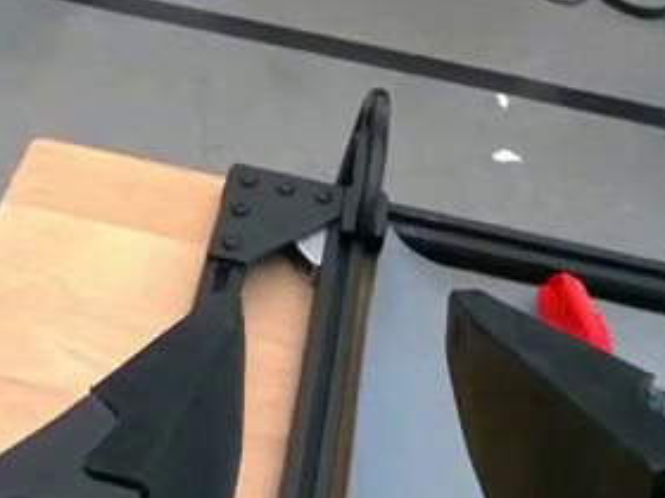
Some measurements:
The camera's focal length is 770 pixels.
[request] Point 300,96 to point 442,473, how far? Use centimetres.
[reply] They're about 137.6 cm apart.
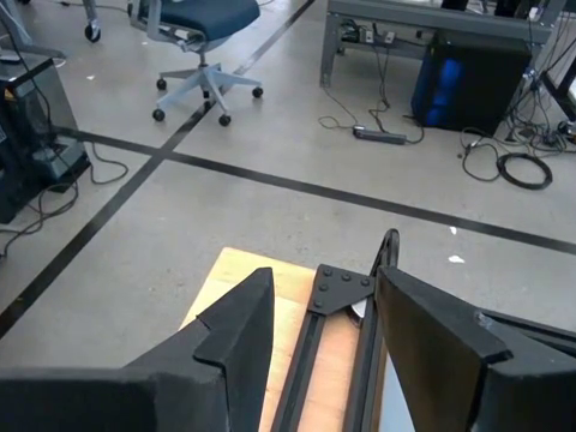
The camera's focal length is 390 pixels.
[request] Point 274,52 to point 22,360, how far? Use centimetres.
[reply] They're about 251.8 cm apart.
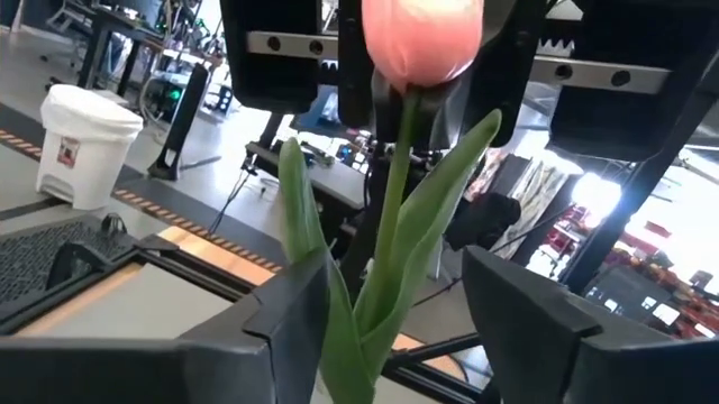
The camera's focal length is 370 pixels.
[request] Point 89,80 to point 444,296, how far? Use centimetres.
[reply] They're about 412.6 cm apart.
